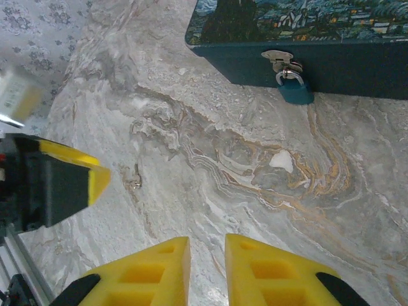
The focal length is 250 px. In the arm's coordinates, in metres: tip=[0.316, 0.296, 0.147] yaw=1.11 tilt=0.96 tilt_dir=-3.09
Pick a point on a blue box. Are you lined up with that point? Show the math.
Blue box: at (357, 67)
Going straight down, the gripper lands at: (302, 244)
Gap right in the image ≈ 0.063 m
Gap up in the image ≈ 0.104 m
Image right, in the arm's axes = (cos(yaw), sin(yaw)) = (cos(1.11), sin(1.11)) = (0.445, 0.896)
Image up, in the arm's axes = (-sin(yaw), cos(yaw)) = (-0.896, 0.445)
Move = gap right · image right + gap up · image up = 0.063 · (0.445, 0.896) + 0.104 · (-0.896, 0.445) = (-0.065, 0.103) m
Target = tip + move = (0.316, 0.296) + (-0.065, 0.103) = (0.251, 0.399) m
Length of the move = √((-0.065)² + 0.103²) = 0.122 m
Lined up (within 0.02 m)? 0.122 ≥ 0.02, so no
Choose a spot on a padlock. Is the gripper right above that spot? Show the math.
Padlock: at (295, 89)
Going straight down, the gripper lands at: (302, 244)
Gap right in the image ≈ 0.020 m (as if seen from straight overhead; perspective puts the point's pixel left of the landing spot)
Gap up in the image ≈ 0.117 m
Image right, in the arm's axes = (cos(yaw), sin(yaw)) = (cos(1.11), sin(1.11)) = (0.445, 0.896)
Image up, in the arm's axes = (-sin(yaw), cos(yaw)) = (-0.896, 0.445)
Move = gap right · image right + gap up · image up = 0.020 · (0.445, 0.896) + 0.117 · (-0.896, 0.445) = (-0.096, 0.070) m
Target = tip + move = (0.316, 0.296) + (-0.096, 0.070) = (0.220, 0.366) m
Length of the move = √((-0.096)² + 0.070²) = 0.119 m
Lined up (within 0.02 m)? 0.119 ≥ 0.02, so no
